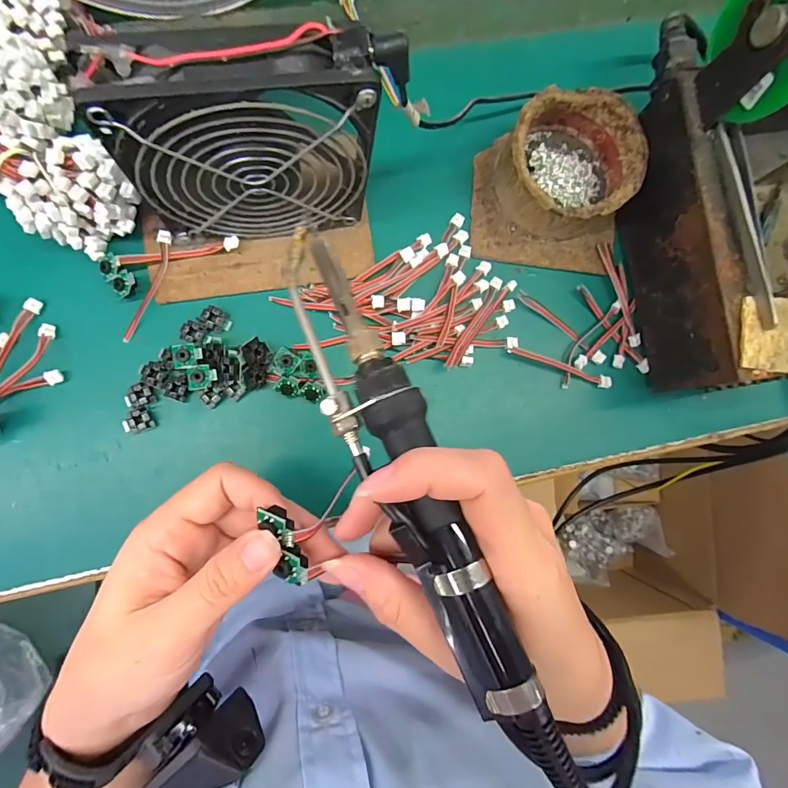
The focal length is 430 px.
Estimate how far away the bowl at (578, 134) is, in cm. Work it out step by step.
Opposite edges: (511, 154), (648, 154)
Actual size ≈ 9.0 cm
Size in pixels = 648 - 511 = 137 px
Distance = focal length × actual size / size in pixels = 430 × 9.0 / 137 = 28.2 cm
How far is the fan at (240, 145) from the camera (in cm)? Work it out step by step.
Opposite edges: (75, 108), (407, 99)
Actual size ≈ 17.1 cm
Size in pixels = √((407 - 75)² + (108 - 99)²) = 332 px
Distance = focal length × actual size / size in pixels = 430 × 17.1 / 332 = 22.1 cm
